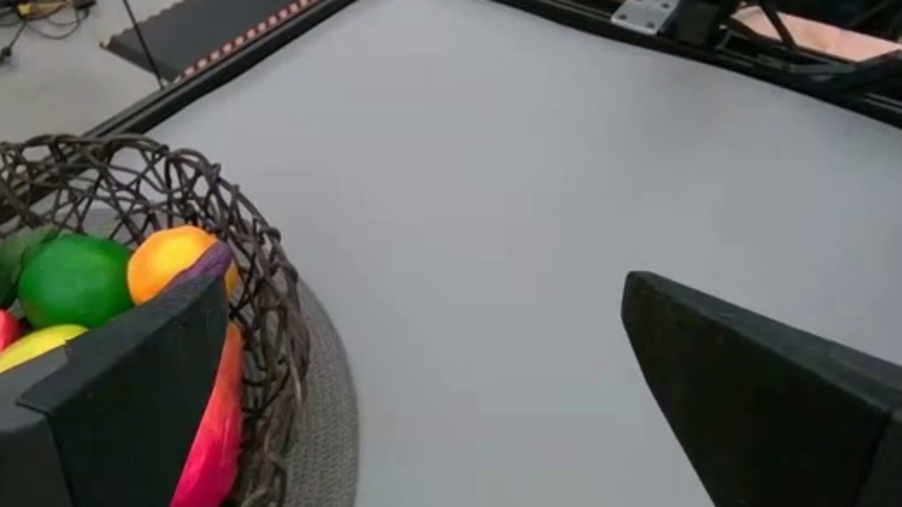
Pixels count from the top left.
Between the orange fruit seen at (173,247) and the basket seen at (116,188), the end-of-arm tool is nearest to the orange fruit.
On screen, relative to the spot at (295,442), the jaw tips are higher.
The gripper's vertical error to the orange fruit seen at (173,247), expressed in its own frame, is 6.7 cm down.
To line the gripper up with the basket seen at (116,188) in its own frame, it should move 17.4 cm left and 5.7 cm down.
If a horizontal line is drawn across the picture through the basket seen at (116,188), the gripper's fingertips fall below it.
